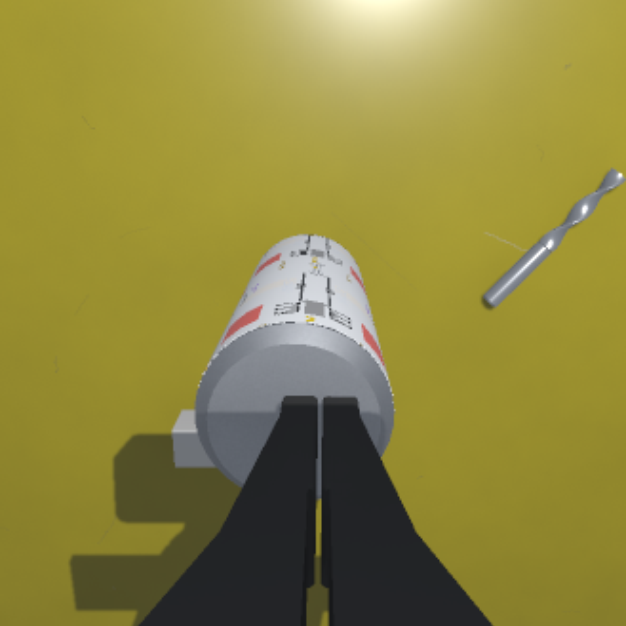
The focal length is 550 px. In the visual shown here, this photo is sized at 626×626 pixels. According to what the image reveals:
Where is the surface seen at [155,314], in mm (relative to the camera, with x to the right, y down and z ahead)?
(-78, 1, 277)

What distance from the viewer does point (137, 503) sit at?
31.2 centimetres

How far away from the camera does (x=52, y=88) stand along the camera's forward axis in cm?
24.4

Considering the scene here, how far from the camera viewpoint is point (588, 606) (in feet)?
1.081

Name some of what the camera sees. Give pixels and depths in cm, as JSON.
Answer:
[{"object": "block", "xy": [189, 442], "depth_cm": 27.5}, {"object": "can", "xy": [292, 354], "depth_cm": 13.7}]

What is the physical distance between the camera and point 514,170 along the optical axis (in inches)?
9.87

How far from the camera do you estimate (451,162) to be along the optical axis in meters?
0.250

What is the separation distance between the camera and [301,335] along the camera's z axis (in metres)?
0.137

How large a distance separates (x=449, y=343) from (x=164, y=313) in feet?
0.474

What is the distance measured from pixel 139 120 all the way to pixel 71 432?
0.166m

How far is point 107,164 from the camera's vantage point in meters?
0.254

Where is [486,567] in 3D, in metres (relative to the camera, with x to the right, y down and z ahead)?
(0.102, 0.149, 0.322)

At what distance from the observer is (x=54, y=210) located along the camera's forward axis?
26.1 cm
